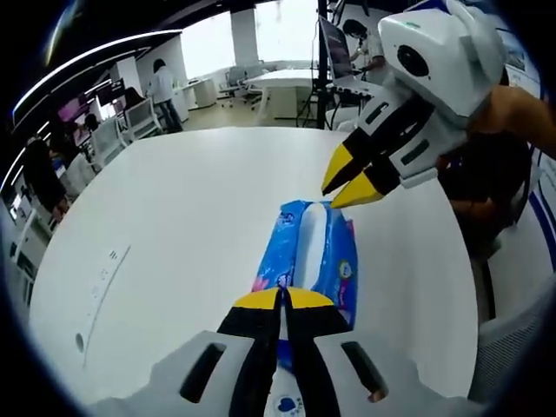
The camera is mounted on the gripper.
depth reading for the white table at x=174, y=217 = 27.5 cm
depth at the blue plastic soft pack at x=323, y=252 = 15.1 cm
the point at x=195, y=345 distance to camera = 4.6 cm
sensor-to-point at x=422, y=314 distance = 14.2 cm
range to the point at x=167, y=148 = 48.3 cm
